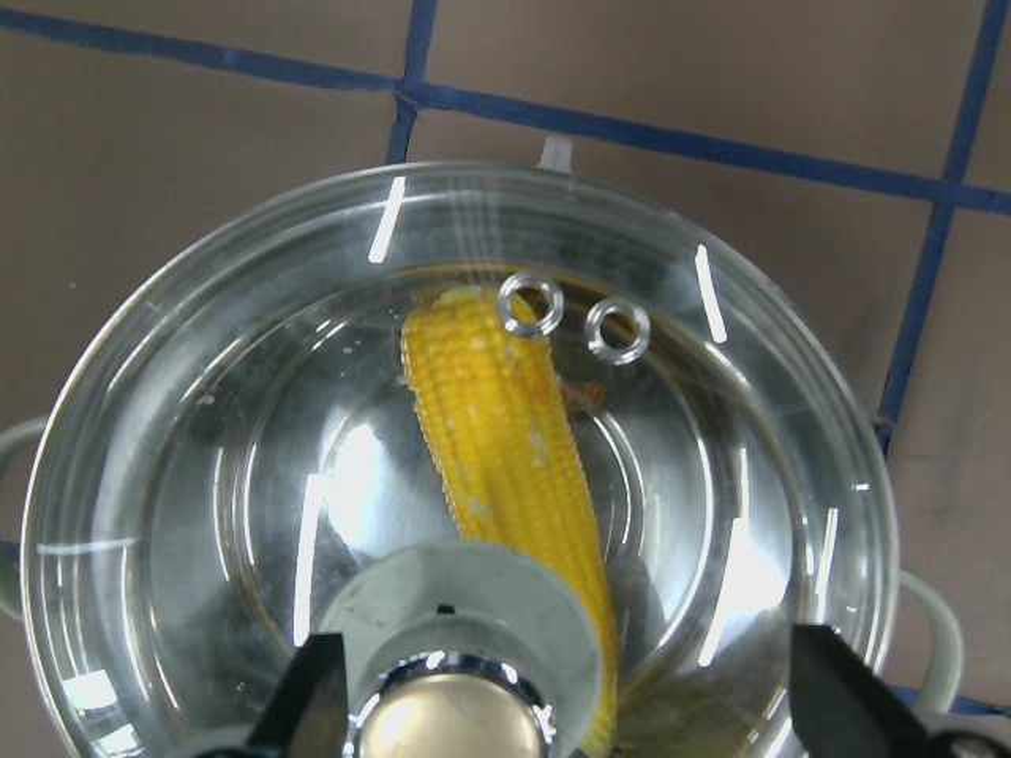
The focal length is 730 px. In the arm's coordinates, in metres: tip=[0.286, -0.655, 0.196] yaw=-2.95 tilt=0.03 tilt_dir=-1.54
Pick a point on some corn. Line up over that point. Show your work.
Corn: at (490, 406)
Spot straight below the gripper: (559, 619)
Gap right in the picture ≈ -0.018 m
Gap up in the picture ≈ 0.045 m
Picture right, in the arm's axes = (cos(yaw), sin(yaw)) = (cos(-2.95), sin(-2.95)) = (-0.982, -0.190)
Picture up, in the arm's axes = (-sin(yaw), cos(yaw)) = (0.190, -0.982)
Move = gap right · picture right + gap up · picture up = -0.018 · (-0.982, -0.190) + 0.045 · (0.190, -0.982) = (0.026, -0.041) m
Goal = tip + move = (0.286, -0.655) + (0.026, -0.041) = (0.312, -0.696) m
Distance to move = √(0.026² + (-0.041)²) = 0.049 m
Lined up before moving (within 0.02 m)? 0.049 ≥ 0.02, so no
